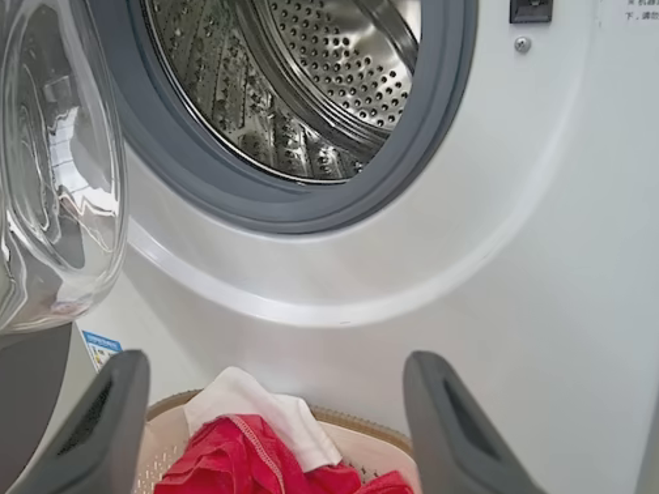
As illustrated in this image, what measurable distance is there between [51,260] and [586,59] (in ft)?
1.003

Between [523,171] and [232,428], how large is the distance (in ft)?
0.925

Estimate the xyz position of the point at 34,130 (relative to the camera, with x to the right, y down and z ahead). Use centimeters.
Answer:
(-16.3, -6.5, 34.8)

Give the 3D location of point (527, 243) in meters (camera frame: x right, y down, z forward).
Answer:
(0.119, -0.001, 0.411)

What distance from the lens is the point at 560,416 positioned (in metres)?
0.460

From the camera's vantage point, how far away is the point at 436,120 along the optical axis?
42.1 cm

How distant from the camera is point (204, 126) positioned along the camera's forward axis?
60.5 centimetres

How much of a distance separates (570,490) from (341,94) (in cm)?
54.3

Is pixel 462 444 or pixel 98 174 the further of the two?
pixel 98 174

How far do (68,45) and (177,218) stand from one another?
0.744 ft

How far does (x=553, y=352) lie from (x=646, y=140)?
0.491 ft

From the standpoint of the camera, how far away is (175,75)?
0.613m

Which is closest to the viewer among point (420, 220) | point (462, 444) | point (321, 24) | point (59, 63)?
point (462, 444)

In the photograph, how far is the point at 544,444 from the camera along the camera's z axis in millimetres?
480

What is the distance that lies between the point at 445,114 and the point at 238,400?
31.1cm

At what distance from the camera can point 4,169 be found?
325mm

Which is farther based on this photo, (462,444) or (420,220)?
(420,220)

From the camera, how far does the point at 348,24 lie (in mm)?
818

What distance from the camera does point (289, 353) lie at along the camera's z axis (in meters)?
0.565

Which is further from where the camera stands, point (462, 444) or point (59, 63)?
point (59, 63)

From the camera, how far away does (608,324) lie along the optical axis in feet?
1.353

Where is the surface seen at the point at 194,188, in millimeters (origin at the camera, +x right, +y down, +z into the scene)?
(-117, -50, 554)

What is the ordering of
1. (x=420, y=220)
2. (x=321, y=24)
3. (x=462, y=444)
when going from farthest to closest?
(x=321, y=24) → (x=420, y=220) → (x=462, y=444)
